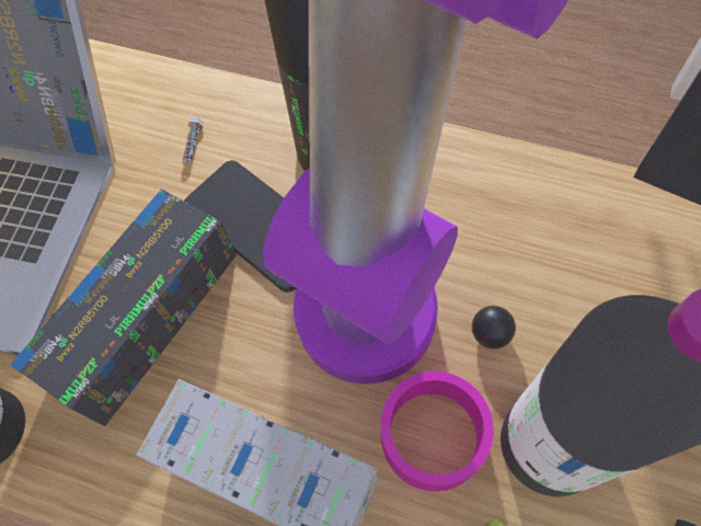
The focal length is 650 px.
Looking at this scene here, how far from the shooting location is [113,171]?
70.0cm

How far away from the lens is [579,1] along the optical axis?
6.631 feet

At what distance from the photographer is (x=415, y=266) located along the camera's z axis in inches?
16.91

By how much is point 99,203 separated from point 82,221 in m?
0.03

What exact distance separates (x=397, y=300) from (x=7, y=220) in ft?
1.51

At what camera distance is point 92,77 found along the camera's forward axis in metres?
0.63

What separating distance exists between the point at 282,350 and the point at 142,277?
143 millimetres

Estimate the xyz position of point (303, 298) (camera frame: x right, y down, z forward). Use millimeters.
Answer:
(-43, 33, 595)

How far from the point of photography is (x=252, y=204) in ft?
2.20

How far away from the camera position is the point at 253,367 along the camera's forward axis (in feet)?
1.99

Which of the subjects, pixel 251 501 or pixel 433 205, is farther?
pixel 433 205

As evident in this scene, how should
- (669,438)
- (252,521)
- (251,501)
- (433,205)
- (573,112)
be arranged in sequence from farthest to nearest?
(573,112), (433,205), (252,521), (251,501), (669,438)

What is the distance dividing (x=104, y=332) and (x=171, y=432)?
0.382ft

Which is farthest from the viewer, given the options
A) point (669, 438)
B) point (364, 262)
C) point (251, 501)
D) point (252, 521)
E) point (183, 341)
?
point (183, 341)

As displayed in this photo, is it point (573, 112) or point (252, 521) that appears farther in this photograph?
point (573, 112)

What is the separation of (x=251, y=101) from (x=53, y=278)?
0.29 meters

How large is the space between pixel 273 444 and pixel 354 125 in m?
0.26

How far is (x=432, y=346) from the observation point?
606mm

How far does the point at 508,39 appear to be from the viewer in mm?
1968

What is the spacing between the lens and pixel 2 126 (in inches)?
27.38

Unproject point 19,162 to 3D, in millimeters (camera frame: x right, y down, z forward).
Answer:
(-359, -109, 702)

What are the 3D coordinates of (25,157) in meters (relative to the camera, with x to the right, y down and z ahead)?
(-0.354, -0.115, 0.706)

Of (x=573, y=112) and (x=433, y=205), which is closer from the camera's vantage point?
(x=433, y=205)
